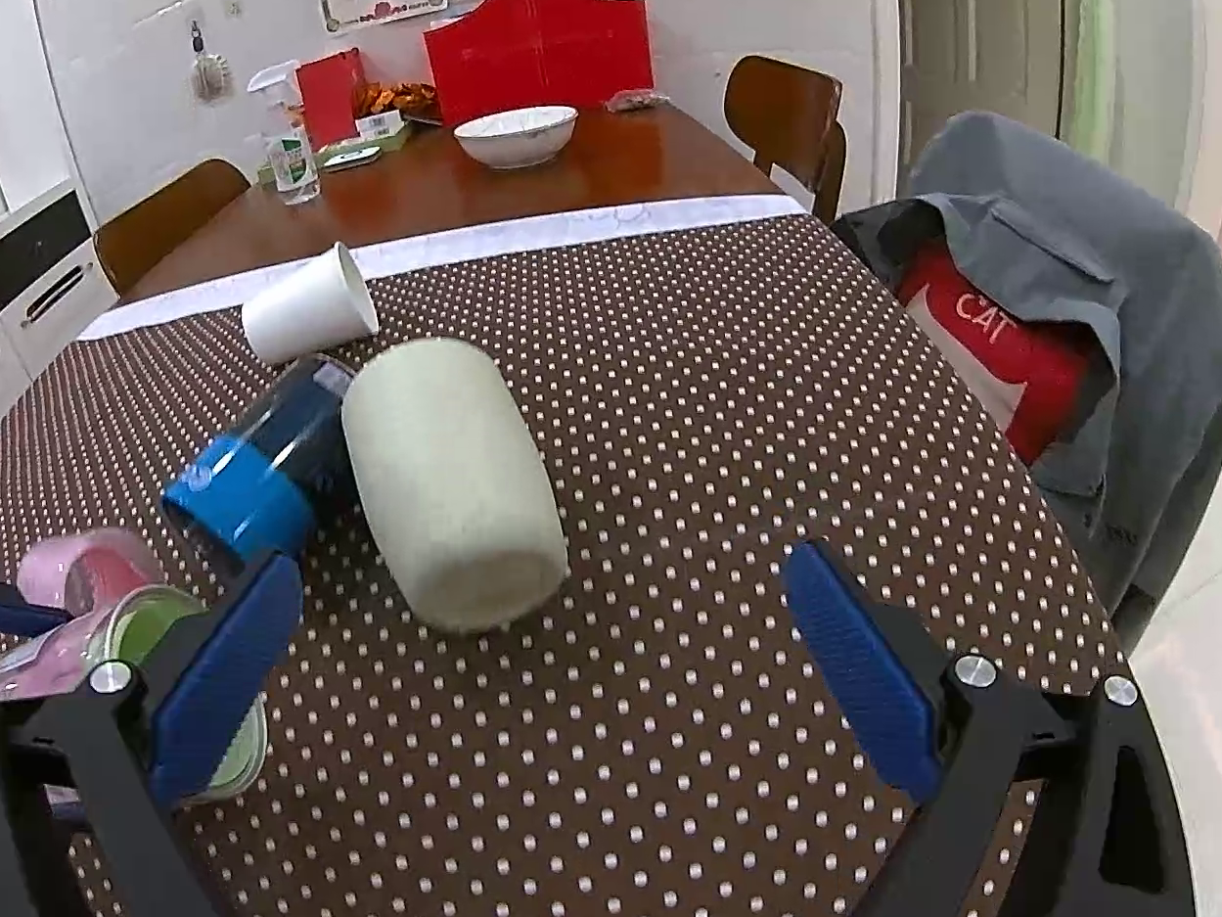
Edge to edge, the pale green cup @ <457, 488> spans seven centimetres.
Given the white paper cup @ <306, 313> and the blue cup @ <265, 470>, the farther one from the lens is the white paper cup.
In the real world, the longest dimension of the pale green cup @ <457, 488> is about twelve centimetres.
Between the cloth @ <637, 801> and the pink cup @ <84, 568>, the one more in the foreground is the cloth.
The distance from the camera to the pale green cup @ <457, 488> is twenty-one centimetres.
